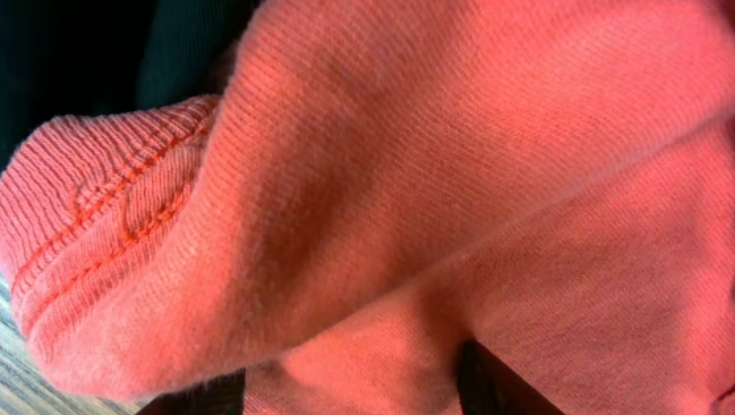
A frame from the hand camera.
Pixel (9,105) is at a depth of 72 millimeters.
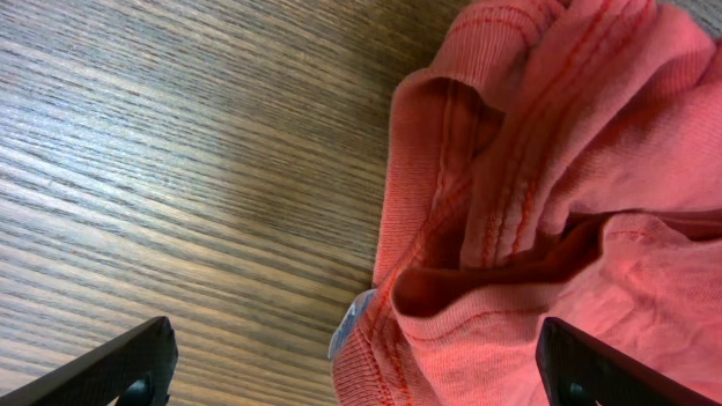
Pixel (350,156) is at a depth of 108 millimeters.
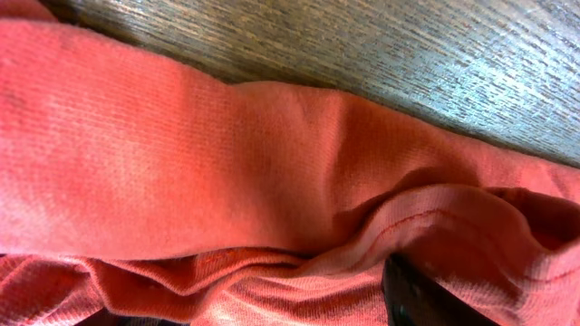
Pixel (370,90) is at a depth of 78 millimeters.
